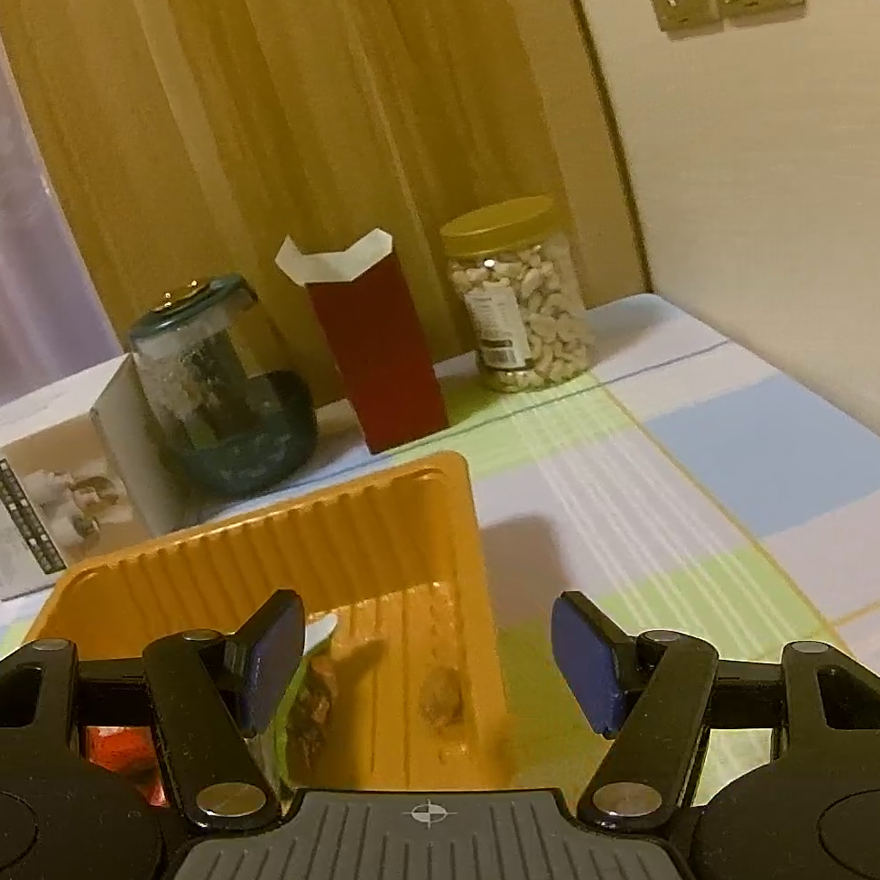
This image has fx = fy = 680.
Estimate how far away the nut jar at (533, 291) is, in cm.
53.1
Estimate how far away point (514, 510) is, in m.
0.410
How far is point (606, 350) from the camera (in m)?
0.557
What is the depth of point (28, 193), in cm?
123.8
